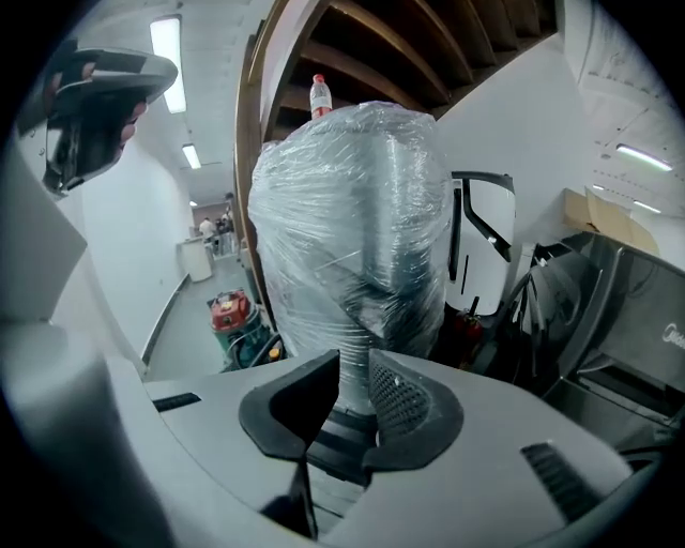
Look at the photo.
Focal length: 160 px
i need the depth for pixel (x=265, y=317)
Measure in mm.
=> About 1139 mm.
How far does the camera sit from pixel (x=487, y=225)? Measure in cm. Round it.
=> About 67 cm.
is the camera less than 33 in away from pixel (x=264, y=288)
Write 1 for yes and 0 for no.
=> 0
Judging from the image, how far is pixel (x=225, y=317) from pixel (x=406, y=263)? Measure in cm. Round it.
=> About 89 cm.
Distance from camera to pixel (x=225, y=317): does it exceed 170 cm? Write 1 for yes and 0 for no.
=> 0
